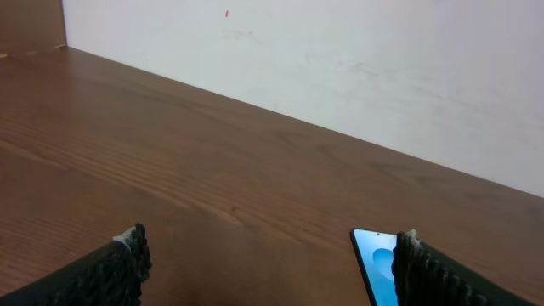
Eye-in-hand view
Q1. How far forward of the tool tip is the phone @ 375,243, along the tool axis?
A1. 186 mm.

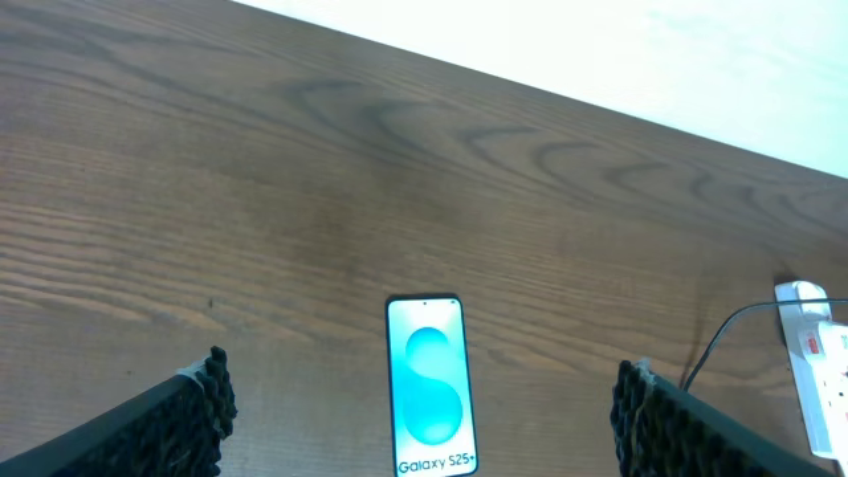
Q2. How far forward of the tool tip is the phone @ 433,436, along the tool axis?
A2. 192 mm.

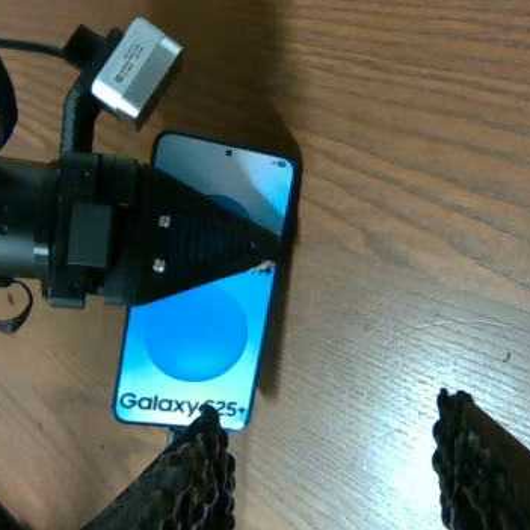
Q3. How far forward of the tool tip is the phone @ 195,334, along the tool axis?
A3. 155 mm.

